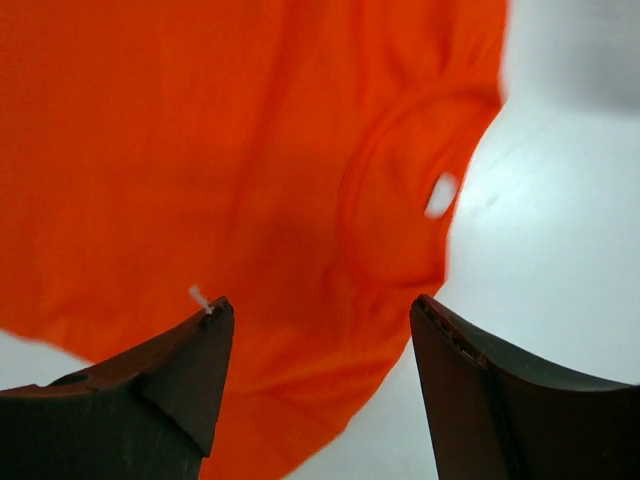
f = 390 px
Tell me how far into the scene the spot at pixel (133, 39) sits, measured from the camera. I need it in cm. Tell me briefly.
30.6 centimetres, roughly.
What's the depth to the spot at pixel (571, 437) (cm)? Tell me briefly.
Roughly 5.4 centimetres from the viewpoint.
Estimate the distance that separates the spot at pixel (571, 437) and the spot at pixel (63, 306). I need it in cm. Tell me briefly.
Estimated: 40.1 centimetres.
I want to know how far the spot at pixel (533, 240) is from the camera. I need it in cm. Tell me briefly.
29.4 centimetres.
